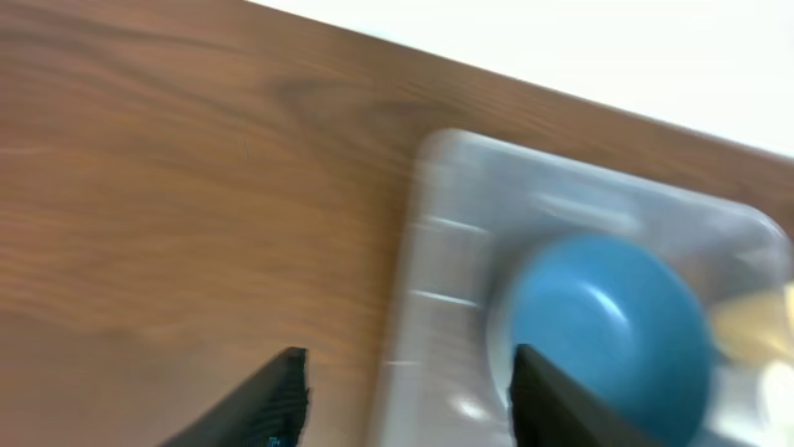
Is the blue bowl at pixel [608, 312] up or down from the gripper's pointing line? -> down
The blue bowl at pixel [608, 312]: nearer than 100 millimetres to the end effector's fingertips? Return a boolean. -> false
